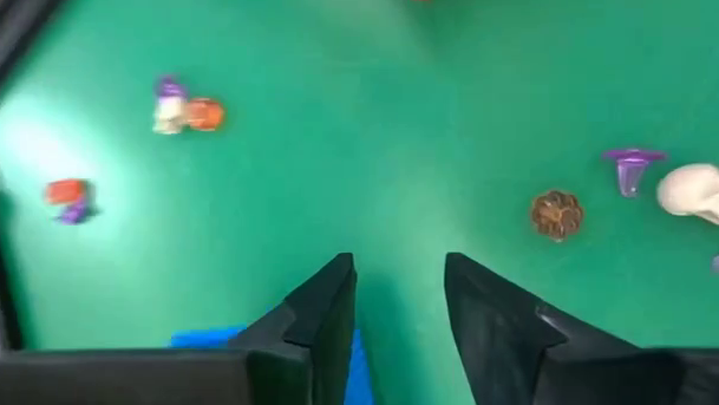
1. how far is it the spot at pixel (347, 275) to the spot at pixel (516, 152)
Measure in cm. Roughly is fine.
14cm
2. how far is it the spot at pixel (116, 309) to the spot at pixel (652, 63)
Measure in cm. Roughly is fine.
44cm
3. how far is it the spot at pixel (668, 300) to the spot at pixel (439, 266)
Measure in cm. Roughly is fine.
10cm
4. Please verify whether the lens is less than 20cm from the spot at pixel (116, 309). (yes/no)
no
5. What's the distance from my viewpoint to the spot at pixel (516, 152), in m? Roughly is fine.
0.19m
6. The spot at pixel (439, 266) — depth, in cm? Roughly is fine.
21cm
